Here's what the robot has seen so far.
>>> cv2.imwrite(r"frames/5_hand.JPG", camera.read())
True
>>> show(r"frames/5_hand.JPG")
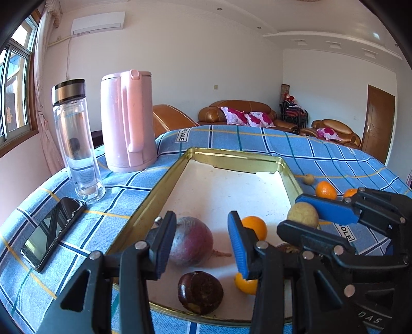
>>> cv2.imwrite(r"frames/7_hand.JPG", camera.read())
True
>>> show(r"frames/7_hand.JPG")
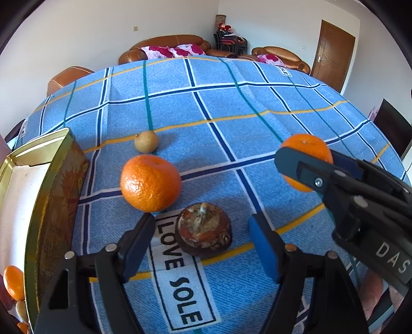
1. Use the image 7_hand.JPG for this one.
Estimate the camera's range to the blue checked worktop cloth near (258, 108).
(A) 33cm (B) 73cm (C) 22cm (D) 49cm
C
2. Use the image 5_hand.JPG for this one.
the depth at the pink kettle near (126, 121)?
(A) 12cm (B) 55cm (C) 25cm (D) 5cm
C
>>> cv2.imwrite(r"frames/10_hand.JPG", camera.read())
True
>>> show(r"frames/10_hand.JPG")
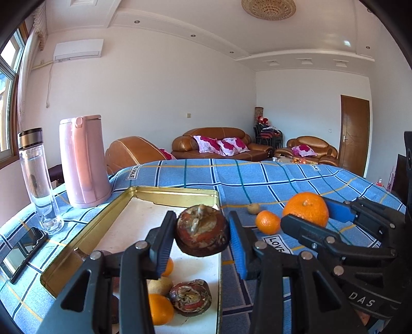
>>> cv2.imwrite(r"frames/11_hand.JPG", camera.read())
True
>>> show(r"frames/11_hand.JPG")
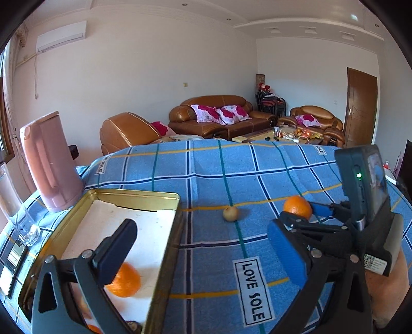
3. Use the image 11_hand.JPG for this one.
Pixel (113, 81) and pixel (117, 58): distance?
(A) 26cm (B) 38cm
B
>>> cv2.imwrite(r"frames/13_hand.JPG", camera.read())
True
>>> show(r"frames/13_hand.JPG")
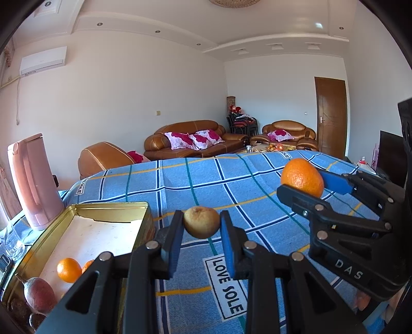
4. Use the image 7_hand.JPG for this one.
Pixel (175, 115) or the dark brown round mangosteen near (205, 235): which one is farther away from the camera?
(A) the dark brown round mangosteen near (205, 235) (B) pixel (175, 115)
B
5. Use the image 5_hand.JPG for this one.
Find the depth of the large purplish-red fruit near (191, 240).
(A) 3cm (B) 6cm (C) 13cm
C
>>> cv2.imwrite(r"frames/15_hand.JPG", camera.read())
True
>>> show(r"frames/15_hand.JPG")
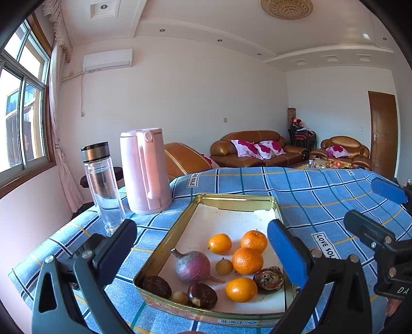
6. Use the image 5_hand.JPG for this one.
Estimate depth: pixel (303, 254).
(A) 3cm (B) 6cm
B
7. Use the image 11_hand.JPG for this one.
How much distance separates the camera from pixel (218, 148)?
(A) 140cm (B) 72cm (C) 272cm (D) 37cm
D
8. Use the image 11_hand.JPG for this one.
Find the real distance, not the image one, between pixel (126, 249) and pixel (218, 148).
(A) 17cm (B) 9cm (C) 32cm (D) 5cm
C
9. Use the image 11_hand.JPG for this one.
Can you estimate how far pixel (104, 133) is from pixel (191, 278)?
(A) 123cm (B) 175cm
B
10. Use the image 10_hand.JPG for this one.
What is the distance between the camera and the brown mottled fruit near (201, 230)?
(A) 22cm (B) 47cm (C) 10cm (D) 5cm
C
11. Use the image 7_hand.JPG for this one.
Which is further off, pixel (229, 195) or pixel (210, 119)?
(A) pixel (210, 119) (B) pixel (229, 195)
A
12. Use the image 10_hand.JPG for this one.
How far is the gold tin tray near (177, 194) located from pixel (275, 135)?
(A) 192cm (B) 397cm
B
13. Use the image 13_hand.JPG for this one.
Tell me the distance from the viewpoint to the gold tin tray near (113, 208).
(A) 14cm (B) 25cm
B
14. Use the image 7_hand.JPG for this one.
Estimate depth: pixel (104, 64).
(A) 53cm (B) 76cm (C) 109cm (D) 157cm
D
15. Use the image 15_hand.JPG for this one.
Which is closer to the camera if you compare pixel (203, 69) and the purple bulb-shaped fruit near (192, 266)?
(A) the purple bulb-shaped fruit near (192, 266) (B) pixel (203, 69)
A
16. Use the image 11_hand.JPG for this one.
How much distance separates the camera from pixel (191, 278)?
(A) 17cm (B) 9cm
A
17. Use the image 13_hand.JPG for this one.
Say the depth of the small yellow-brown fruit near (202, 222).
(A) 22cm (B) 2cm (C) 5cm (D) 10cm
D
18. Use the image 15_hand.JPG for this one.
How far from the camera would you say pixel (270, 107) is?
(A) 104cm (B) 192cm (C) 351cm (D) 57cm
C
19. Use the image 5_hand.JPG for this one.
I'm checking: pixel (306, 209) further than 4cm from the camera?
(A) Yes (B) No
A
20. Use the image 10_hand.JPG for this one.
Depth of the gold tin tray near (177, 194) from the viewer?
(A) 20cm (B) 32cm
B
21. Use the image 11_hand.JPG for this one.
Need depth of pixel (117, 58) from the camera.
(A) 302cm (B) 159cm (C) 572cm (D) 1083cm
B
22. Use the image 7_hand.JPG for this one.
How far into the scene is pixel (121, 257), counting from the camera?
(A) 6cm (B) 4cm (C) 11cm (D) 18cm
A
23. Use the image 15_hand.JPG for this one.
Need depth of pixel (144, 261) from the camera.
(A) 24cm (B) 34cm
A
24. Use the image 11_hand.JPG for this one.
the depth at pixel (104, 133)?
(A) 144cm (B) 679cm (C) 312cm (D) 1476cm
A
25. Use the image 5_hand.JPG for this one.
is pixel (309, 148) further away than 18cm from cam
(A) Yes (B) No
A
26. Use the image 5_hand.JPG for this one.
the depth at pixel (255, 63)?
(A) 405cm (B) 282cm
B
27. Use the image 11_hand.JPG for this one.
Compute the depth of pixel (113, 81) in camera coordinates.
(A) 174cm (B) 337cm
A
